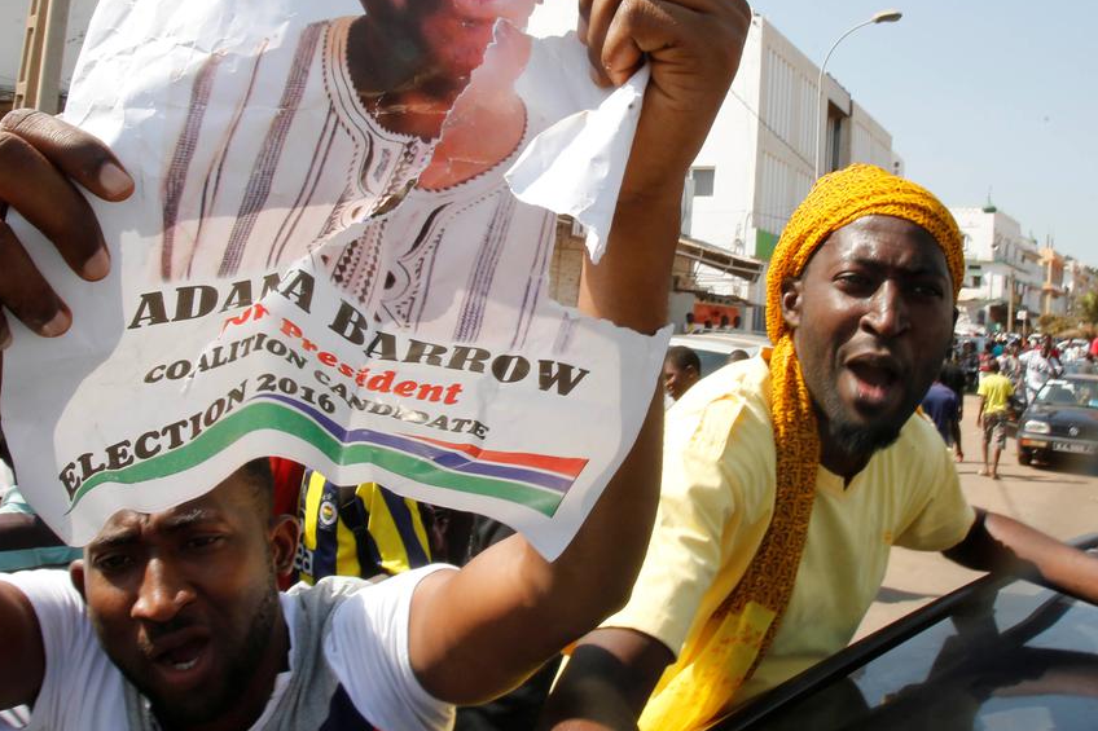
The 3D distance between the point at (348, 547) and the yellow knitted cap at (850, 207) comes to 36.6 inches.
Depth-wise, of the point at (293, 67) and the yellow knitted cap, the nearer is the point at (293, 67).
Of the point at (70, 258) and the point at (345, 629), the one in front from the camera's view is the point at (70, 258).
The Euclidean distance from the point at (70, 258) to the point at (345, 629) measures 20.6 inches.
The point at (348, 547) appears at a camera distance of 76.1 inches.
